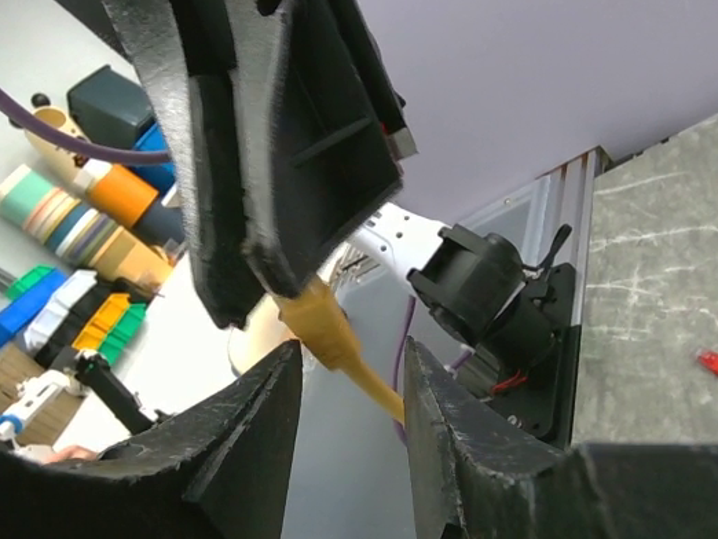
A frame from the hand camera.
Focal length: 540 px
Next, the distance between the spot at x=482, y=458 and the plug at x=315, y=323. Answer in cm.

7.7cm

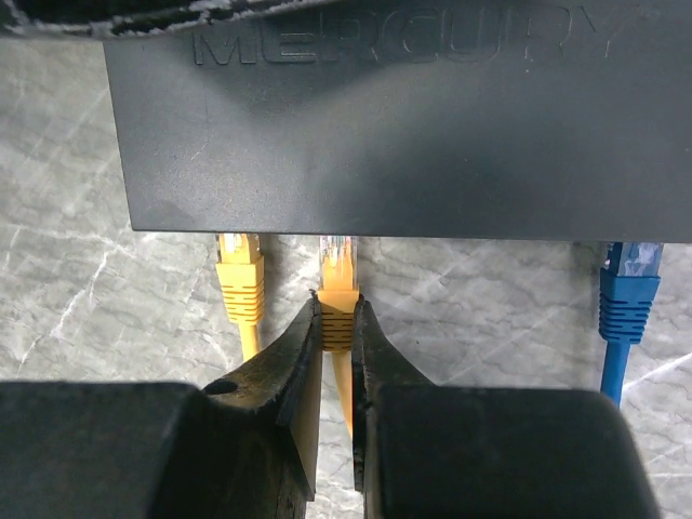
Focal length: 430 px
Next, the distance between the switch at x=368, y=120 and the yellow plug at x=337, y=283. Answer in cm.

5.3cm

